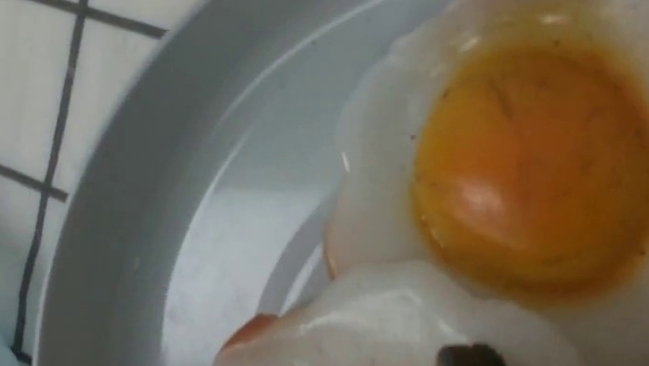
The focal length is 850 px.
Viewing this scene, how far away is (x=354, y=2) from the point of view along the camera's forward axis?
0.149 metres

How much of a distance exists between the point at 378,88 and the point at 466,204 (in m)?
0.026

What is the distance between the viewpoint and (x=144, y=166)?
16.3 centimetres

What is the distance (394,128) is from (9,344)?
0.349 ft

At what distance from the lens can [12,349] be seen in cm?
19.1

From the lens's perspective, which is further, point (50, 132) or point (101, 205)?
point (50, 132)

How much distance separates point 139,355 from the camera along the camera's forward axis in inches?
6.77

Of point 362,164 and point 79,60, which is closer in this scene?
point 362,164

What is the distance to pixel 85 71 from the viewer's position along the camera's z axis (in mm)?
183

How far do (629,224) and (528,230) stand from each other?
0.014 metres

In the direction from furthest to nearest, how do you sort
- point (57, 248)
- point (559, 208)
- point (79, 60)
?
1. point (79, 60)
2. point (57, 248)
3. point (559, 208)

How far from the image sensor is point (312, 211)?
0.514 feet

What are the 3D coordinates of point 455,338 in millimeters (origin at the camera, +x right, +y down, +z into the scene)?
(20, 24, 132)

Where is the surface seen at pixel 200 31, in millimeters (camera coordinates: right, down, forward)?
(-22, -27, 150)

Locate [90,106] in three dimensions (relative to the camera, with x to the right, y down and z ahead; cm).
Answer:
(-5.1, -1.7, 18.3)

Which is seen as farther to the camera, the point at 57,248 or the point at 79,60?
the point at 79,60

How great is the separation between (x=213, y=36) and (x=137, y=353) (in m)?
0.067

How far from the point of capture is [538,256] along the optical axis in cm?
13.1

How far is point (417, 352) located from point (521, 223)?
1.01 inches

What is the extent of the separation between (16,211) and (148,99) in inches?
2.26

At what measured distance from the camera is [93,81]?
0.182m

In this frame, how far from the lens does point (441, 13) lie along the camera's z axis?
142 mm

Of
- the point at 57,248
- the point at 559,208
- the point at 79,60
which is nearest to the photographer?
the point at 559,208
